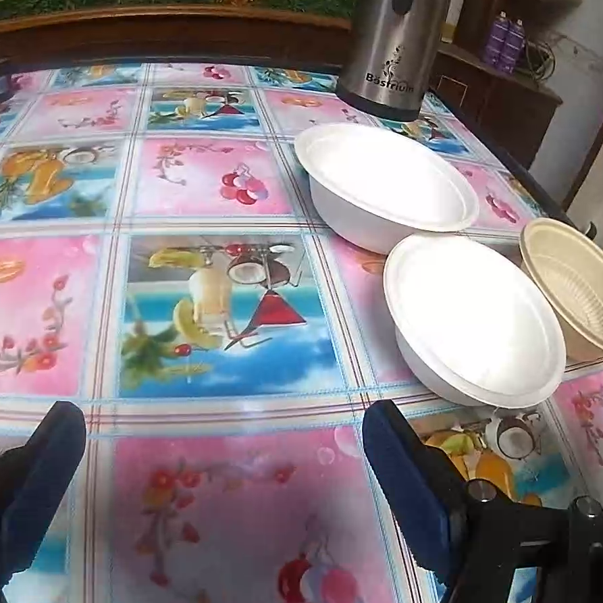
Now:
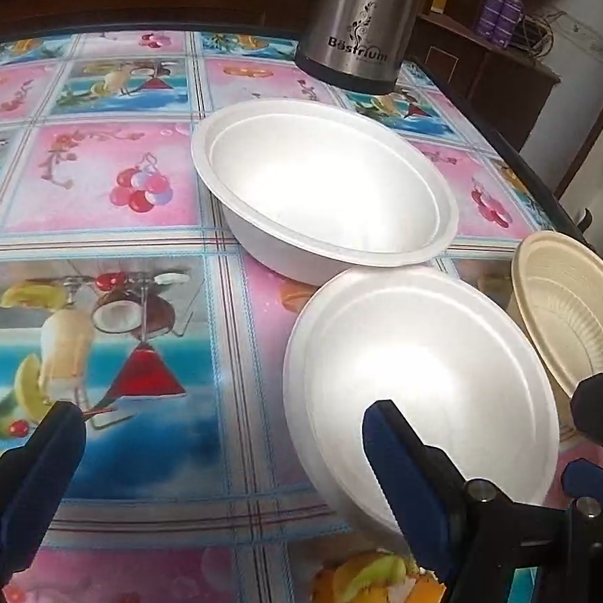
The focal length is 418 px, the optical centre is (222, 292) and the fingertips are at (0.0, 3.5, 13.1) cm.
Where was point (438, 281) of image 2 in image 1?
[472, 245]
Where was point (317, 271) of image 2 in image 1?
[386, 241]
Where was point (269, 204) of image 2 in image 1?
[355, 191]
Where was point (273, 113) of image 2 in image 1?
[342, 132]
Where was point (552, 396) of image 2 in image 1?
[560, 329]
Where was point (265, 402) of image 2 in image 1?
[361, 328]
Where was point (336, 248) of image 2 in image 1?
[406, 218]
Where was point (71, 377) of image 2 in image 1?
[220, 313]
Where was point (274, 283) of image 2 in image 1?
[353, 254]
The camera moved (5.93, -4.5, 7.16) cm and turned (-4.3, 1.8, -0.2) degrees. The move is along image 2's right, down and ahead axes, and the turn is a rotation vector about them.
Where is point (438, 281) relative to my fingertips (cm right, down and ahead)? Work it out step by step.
Same point in image 1: (472, 245)
Lens distortion: too large to triangulate
Depth by eye ≈ 17.8 cm
Right of the camera ≈ 10.2 cm
Down from the camera ≈ -0.5 cm
From the fingertips = (right, down, depth) - fingertips = (10.2, -0.5, 17.8) - (0.0, 3.5, 13.1) = (10.2, -4.0, 4.7) cm
Between the fingers? no
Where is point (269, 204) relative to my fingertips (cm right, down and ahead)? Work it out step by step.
Same point in image 1: (355, 191)
Lens distortion: too large to triangulate
Depth by eye ≈ 25.6 cm
Right of the camera = (x - centre x) × depth / focal length = (269 - 222) × 25.6 / 418 = 2.9 cm
Down from the camera = (y - centre y) × depth / focal length = (204 - 292) × 25.6 / 418 = -5.4 cm
From the fingertips = (right, down, depth) - fingertips = (2.9, -5.4, 25.6) - (0.0, 3.5, 13.1) = (2.9, -8.9, 12.5) cm
Between the fingers? no
